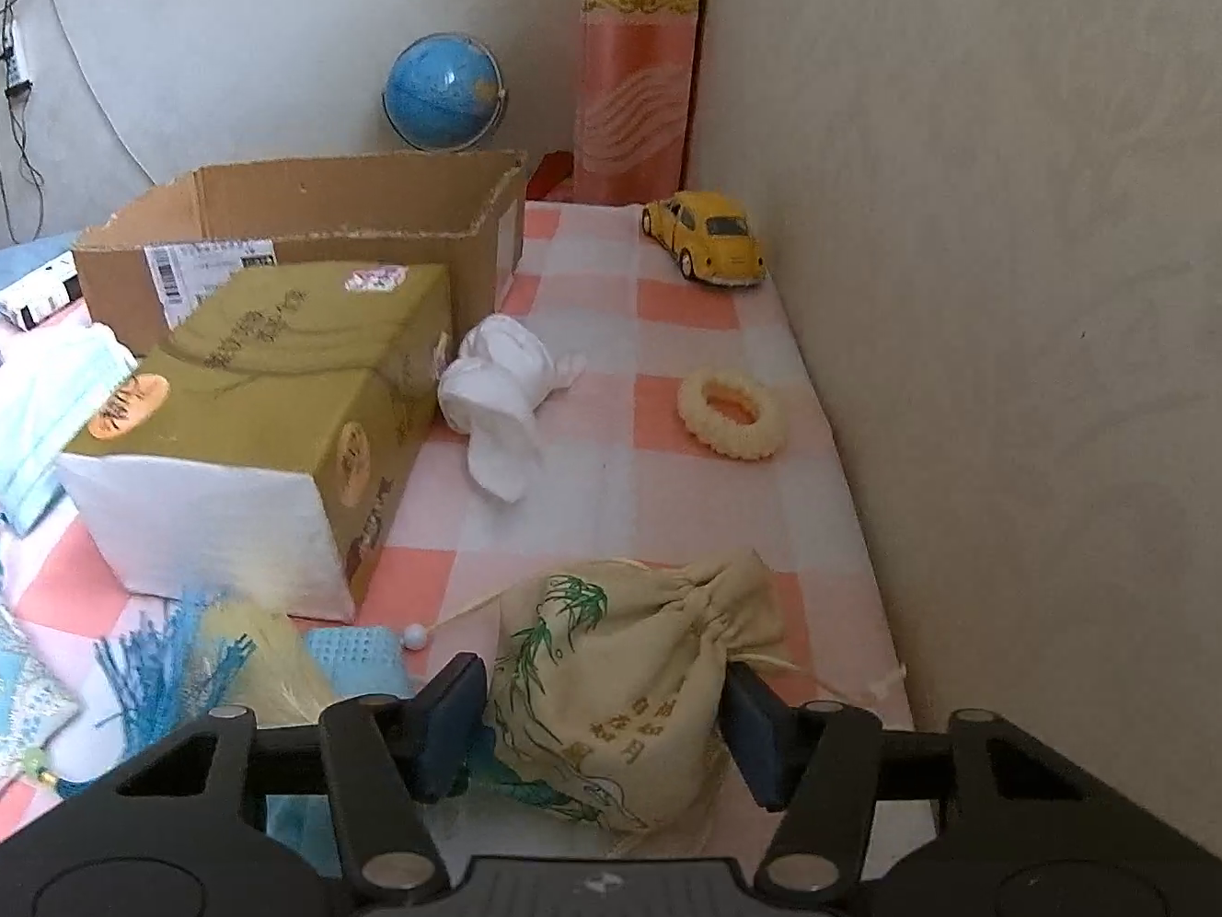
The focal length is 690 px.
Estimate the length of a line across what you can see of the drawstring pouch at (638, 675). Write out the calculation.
Real span ≈ 5.5 cm
Edges: (632, 561), (648, 834)
Span in the image = √((648 − 632)² + (834 − 561)²) = 273 px
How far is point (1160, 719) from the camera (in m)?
0.09
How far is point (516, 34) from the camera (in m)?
1.00
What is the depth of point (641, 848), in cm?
13.7
